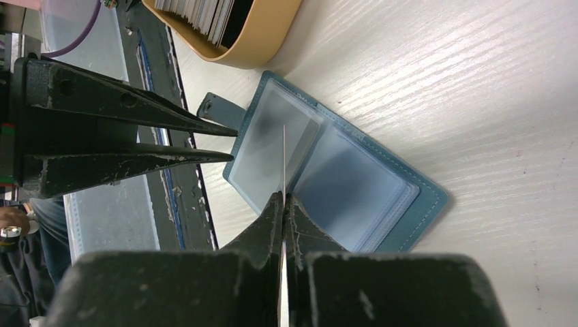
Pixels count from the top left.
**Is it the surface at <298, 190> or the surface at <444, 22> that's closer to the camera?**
The surface at <444, 22>, by the look of it.

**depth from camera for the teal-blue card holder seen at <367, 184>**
About 0.17 m from the camera.

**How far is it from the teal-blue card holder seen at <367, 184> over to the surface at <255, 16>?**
Around 0.13 m, point to point.

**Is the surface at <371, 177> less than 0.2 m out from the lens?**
Yep.

